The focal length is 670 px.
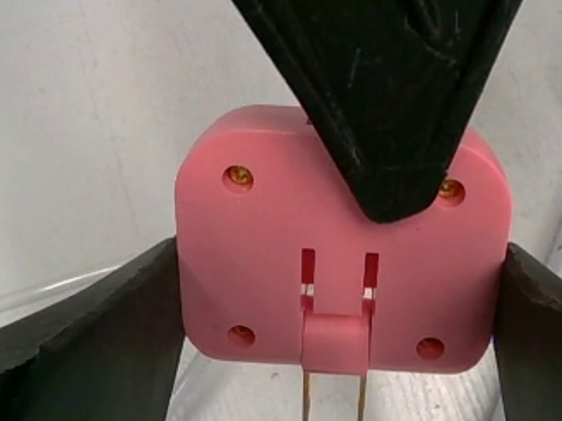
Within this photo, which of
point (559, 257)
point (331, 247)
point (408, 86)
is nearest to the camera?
point (408, 86)

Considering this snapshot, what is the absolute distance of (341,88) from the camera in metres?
0.11

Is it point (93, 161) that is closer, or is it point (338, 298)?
point (338, 298)

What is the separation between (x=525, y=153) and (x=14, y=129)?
249mm

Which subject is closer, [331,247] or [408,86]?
[408,86]

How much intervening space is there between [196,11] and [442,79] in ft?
0.88

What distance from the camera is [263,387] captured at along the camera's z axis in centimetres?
29.9

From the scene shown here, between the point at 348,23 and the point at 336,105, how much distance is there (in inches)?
0.56

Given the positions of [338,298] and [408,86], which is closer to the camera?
[408,86]

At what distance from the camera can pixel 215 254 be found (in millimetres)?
135

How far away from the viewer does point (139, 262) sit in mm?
133

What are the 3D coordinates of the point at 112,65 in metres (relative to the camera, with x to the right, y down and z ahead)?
(-0.084, -0.073, 0.346)

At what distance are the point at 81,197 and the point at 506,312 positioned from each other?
0.801 feet

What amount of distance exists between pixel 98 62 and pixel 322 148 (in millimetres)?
254

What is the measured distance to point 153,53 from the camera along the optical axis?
346mm

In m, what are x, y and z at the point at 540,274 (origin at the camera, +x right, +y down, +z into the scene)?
(0.047, 0.012, 0.118)

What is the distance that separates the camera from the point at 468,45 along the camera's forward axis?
0.10 meters

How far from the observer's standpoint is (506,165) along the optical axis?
31.6 cm

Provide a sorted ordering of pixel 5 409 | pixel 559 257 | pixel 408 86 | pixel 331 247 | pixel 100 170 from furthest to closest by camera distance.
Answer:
pixel 100 170, pixel 559 257, pixel 331 247, pixel 408 86, pixel 5 409

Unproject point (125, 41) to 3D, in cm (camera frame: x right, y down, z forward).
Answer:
(-7.8, -8.6, 34.9)

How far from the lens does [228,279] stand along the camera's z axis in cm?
13.7

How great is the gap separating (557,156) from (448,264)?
215 millimetres

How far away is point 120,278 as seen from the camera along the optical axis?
123 millimetres
